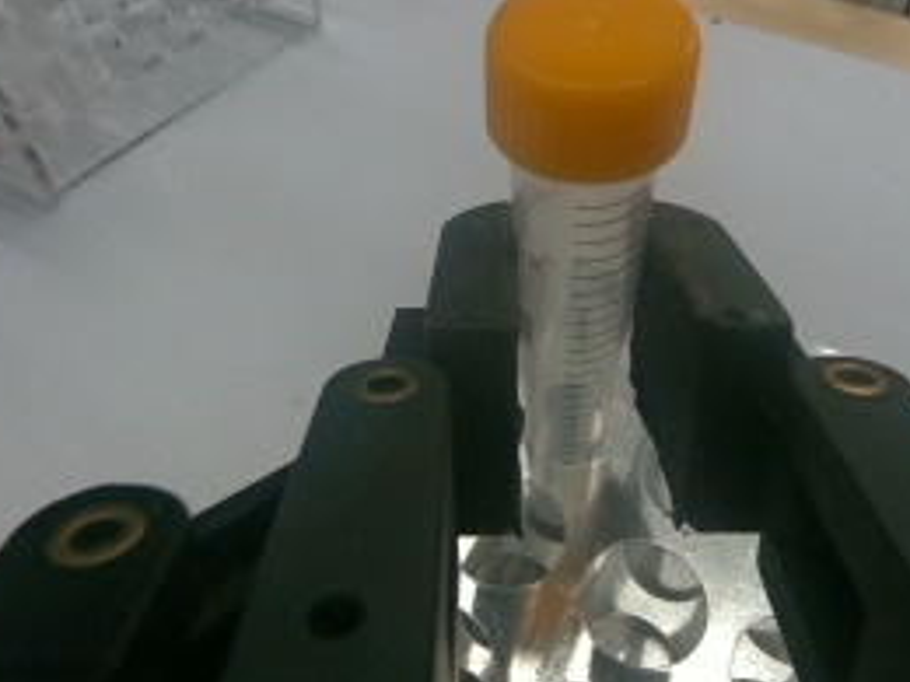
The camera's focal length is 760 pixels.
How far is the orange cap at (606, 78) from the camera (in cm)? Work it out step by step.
Actual size ≈ 1.8 cm
Opposite edges: (488, 78), (694, 78)
Apparent size = 694 − 488 = 206 px
Depth = focal length × actual size / apparent size = 760 × 1.8 / 206 = 6.6 cm
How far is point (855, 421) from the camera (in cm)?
6.8
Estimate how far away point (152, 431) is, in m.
0.21
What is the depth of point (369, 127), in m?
0.32
